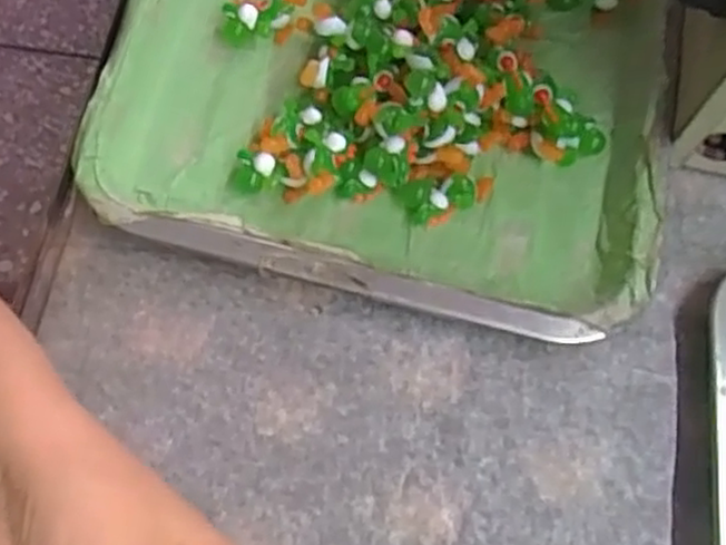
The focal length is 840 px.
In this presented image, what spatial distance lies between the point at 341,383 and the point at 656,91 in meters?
0.188

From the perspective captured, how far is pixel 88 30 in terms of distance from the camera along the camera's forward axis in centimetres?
127.3

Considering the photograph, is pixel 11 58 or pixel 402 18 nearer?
pixel 402 18

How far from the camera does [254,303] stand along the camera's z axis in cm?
34.3

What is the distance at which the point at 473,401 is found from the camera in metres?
0.336

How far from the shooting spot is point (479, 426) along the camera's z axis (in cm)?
33.3

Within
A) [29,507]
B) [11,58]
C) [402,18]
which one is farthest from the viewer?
[11,58]

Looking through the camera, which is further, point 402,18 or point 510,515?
point 402,18

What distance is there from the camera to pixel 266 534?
0.312 meters

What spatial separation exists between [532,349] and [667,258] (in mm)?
72

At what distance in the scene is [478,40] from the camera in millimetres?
364

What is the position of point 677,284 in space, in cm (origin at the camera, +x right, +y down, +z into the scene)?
(13.1, 0.5, 36.1)

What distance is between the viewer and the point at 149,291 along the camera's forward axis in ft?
1.118

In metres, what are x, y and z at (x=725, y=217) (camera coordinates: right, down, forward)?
(0.158, -0.024, 0.376)

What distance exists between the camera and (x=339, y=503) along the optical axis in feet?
1.045

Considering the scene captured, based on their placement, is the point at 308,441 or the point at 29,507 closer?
the point at 29,507

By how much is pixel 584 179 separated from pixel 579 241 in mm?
29

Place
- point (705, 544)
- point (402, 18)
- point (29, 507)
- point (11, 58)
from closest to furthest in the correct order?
point (29, 507) → point (705, 544) → point (402, 18) → point (11, 58)

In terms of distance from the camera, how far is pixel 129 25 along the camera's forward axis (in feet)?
1.183

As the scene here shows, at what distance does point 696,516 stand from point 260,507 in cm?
16.1

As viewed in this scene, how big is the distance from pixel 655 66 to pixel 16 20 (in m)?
1.168

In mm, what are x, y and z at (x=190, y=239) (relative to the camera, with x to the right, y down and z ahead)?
(-69, -13, 329)

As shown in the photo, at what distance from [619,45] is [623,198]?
0.086 meters
